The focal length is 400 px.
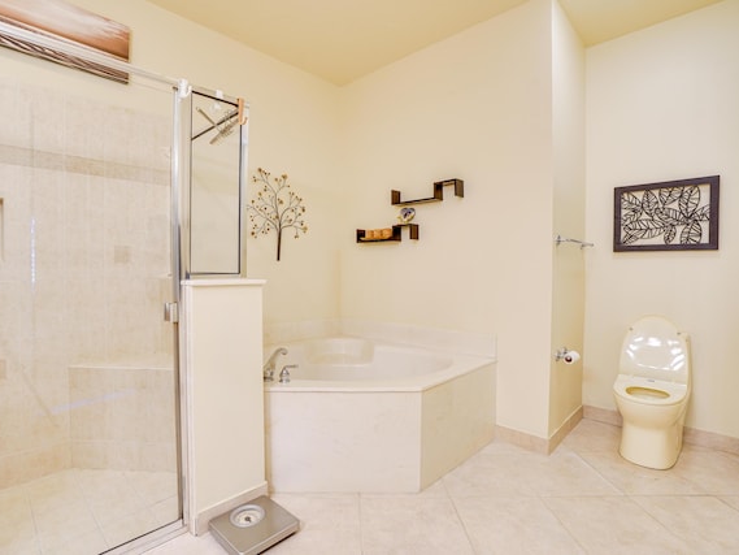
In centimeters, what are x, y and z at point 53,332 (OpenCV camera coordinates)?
(-161, 28, 197)

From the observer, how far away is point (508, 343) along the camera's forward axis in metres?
2.59

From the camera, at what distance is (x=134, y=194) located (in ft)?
7.07

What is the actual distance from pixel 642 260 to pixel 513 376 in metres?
1.21

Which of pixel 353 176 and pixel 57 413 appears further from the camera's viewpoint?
pixel 353 176

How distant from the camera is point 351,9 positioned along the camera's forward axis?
2.49 metres

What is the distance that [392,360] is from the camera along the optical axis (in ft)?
9.75

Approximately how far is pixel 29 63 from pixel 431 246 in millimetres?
2545

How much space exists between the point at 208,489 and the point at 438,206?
7.27 ft

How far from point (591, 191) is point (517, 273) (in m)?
1.00

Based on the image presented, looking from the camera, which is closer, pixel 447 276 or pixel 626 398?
pixel 626 398

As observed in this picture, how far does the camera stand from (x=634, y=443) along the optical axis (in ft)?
7.75

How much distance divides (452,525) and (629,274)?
210 centimetres

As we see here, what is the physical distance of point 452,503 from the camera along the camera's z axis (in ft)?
6.33

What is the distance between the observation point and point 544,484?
2.12m

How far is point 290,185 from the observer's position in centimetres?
313

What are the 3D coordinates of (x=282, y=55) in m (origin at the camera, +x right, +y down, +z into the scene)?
(-0.66, -1.68, 2.99)

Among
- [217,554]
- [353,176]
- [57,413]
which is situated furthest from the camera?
[353,176]

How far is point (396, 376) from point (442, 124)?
1852 mm

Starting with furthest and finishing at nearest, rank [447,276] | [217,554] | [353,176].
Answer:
[353,176] > [447,276] > [217,554]

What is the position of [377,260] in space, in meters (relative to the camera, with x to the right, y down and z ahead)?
(0.06, -0.14, 3.29)

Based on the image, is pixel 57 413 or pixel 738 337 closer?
pixel 57 413

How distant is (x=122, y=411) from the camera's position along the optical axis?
1999 mm
